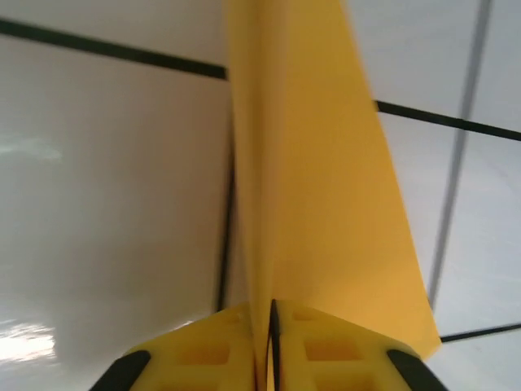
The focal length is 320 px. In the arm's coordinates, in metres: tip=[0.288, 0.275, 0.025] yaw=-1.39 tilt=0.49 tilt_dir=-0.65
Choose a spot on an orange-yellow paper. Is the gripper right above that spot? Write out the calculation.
Orange-yellow paper: pixel (324, 227)
Where the gripper would land: (248, 293)
Error right in the image: about 0.030 m
Error up in the image: about 0.020 m
Image right, in the arm's axes = (cos(yaw), sin(yaw)) = (cos(-1.39), sin(-1.39)) = (0.180, -0.984)
Image up, in the arm's axes = (-sin(yaw), cos(yaw)) = (0.984, 0.180)
Move = error right * image right + error up * image up = 0.030 * (0.180, -0.984) + 0.020 * (0.984, 0.180) = (0.025, -0.026) m
Target = tip + move = (0.288, 0.275) + (0.025, -0.026) = (0.313, 0.249) m
Distance to move = sqrt(0.025^2 + (-0.026)^2) = 0.036 m
Lined up (within 0.02 m)? 0.036 >= 0.02, so no
